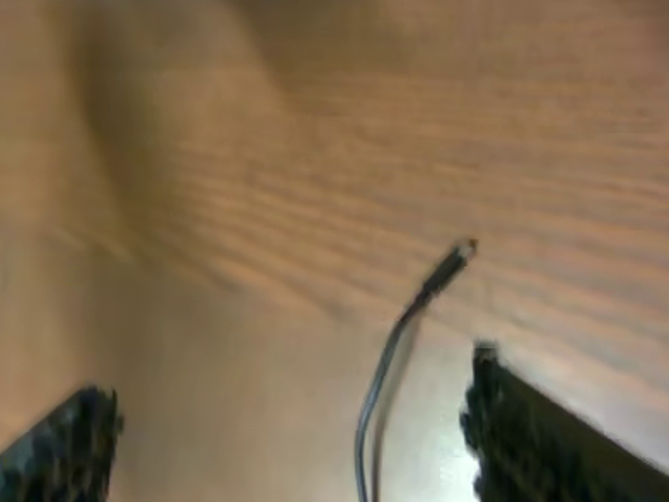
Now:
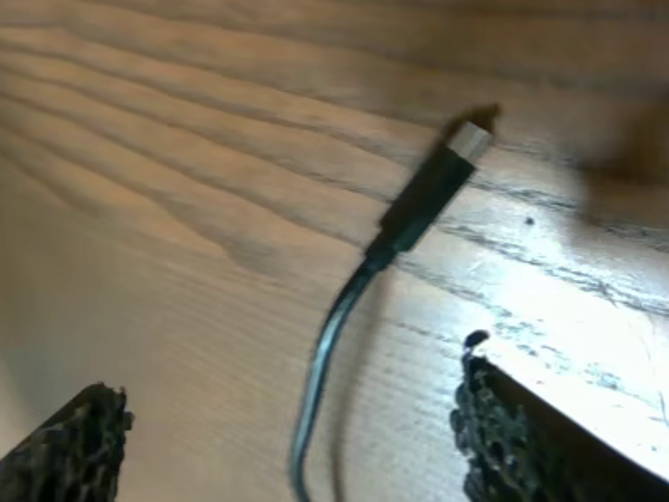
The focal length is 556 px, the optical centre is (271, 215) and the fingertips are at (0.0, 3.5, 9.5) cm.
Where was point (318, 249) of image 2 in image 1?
[381, 308]
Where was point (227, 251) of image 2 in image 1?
[326, 312]
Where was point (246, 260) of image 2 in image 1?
[337, 317]
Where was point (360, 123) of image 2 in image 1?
[412, 244]
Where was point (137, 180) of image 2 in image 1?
[273, 270]
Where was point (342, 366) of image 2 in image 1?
[391, 378]
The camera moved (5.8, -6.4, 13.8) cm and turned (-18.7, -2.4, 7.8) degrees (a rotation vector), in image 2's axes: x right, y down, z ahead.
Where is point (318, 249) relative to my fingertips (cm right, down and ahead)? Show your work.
Match in image 1: (381, 308)
Lens distortion: small
Corrected for the turn = (381, 308) rotated by (18.7, 2.4, -7.8) degrees = (405, 108)
Shift in y = 108 − 249 = -141 px
Pixels from centre = 108 − 215 = -107 px
Depth = (focal length × move down − pixels from centre × move ahead) / shift = (556 × (-6.4) − (-107) × 13.8) / (-141) = (-3558.4 − (-1476.6)) / (-141) = -2081.8 / (-141) = 14.8 cm
Right of the camera = (x − centre x) × depth / focal length = (318 − 271) × 14.8 / 556 = 1.3 cm
Down from the camera = (y − centre y) × depth / focal length = (249 − 215) × 14.8 / 556 = 0.9 cm
Offset = (right, down, depth) − fingertips = (1.3, 0.9, 14.8) − (0.0, 3.5, 9.5) = (1.3, -2.6, 5.3) cm
Between the fingers? no
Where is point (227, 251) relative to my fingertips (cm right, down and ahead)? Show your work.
Match in image 1: (326, 312)
Lens distortion: small
Corrected for the turn = (326, 312) rotated by (18.7, 2.4, -7.8) degrees = (350, 119)
Shift in y = 119 − 251 = -132 px
Pixels from centre = 119 − 215 = -96 px
Depth = (focal length × move down − pixels from centre × move ahead) / shift = (556 × (-6.4) − (-96) × 13.8) / (-132) = (-3558.4 − (-1324.8)) / (-132) = -2233.6 / (-132) = 16.9 cm
Right of the camera = (x − centre x) × depth / focal length = (227 − 271) × 16.9 / 556 = -1.3 cm
Down from the camera = (y − centre y) × depth / focal length = (251 − 215) × 16.9 / 556 = 1.1 cm
Offset = (right, down, depth) − fingertips = (-1.3, 1.1, 16.9) − (0.0, 3.5, 9.5) = (-1.3, -2.4, 7.4) cm
Between the fingers? no
